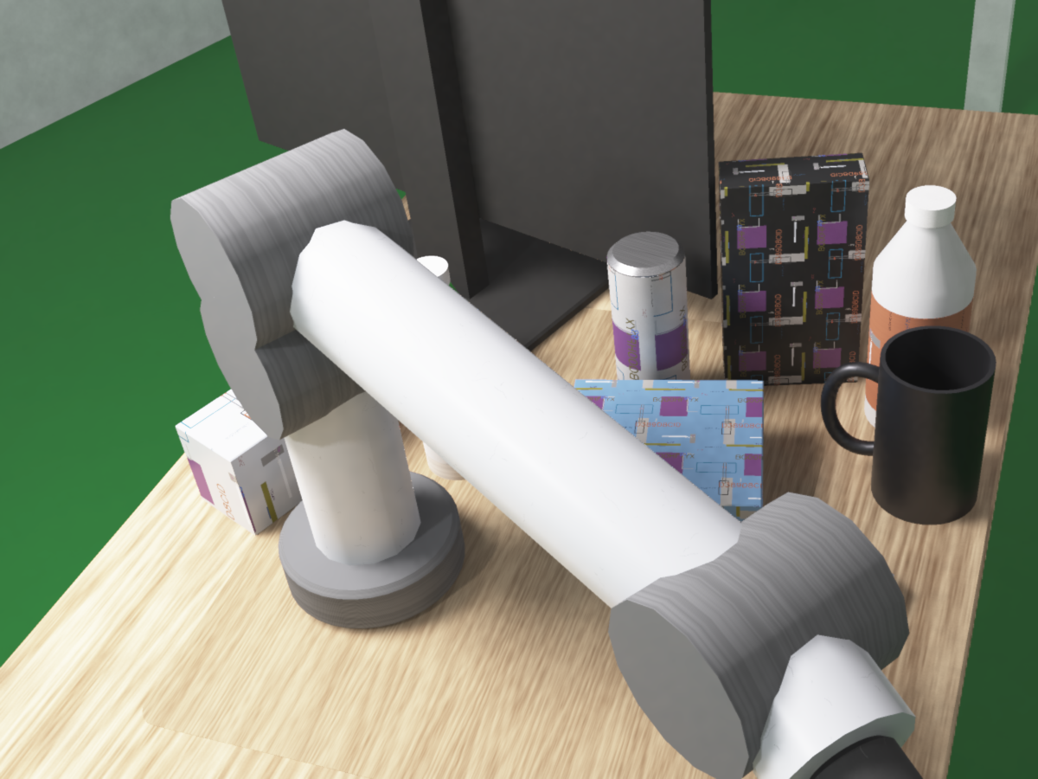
the monitor located at (507, 130) depth from viewpoint (centimetres) = 97.9
distance between the monitor located at (507, 130) and the can located at (649, 307) (centimetres) = 19.5
camera-to-mug located at (921, 422) distance (centimetres) = 79.1
